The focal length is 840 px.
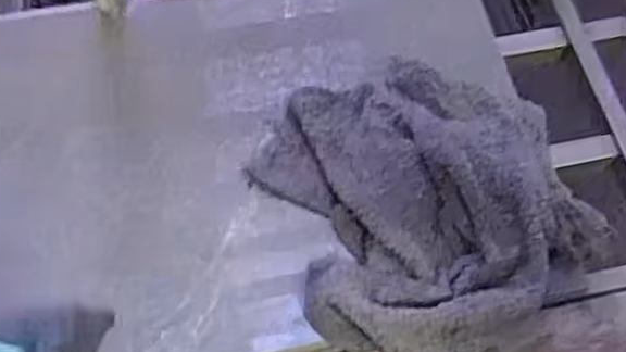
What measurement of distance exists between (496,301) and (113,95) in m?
0.32

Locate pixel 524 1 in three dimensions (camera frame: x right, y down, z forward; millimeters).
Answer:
(176, -146, 691)

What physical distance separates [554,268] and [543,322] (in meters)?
0.04

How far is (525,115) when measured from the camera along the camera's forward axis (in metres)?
0.57

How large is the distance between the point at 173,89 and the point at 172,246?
0.13 m

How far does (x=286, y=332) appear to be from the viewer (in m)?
0.51

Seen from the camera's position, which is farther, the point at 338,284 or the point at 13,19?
the point at 13,19

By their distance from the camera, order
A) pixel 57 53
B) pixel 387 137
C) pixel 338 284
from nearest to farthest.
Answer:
pixel 338 284 → pixel 387 137 → pixel 57 53

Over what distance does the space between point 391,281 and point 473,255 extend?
0.05 metres

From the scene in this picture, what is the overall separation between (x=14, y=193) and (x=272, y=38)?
0.697 feet

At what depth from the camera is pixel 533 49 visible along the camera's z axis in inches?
25.88

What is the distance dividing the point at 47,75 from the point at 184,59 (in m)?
0.10

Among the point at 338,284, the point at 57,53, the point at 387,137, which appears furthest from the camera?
the point at 57,53

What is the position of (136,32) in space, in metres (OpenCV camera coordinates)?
(-0.133, -0.109, 0.669)

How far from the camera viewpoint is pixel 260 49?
0.65m

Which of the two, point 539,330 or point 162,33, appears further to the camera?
point 162,33

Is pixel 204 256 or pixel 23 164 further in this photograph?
pixel 23 164

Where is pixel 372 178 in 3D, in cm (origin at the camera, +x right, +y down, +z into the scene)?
(3.9, 0.2, 54.4)

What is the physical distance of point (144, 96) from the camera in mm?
632

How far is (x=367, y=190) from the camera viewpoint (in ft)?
1.78

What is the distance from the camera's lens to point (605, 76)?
0.63 m

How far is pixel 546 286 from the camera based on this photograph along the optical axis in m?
0.50

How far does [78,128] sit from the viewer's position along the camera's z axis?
0.62m
